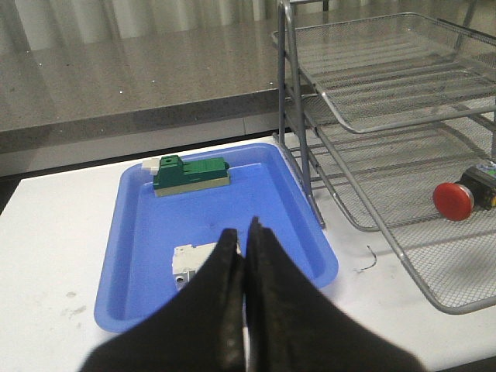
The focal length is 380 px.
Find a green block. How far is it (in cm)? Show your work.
Pixel: (178, 176)
Edges: (153, 177), (227, 165)
Size in pixels = sqrt((227 - 153)**2 + (177 - 165)**2) = 75 px
Actual size ~ 11.4 cm
Distance = focal length * actual size / size in pixels = 380 * 11.4 / 75 = 57.8 cm
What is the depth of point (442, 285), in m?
0.405
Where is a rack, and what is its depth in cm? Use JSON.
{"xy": [393, 120], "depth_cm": 40.1}
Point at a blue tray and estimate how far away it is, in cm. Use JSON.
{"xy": [150, 225], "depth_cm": 53.5}
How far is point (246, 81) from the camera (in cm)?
73.0
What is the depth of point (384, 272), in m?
0.427
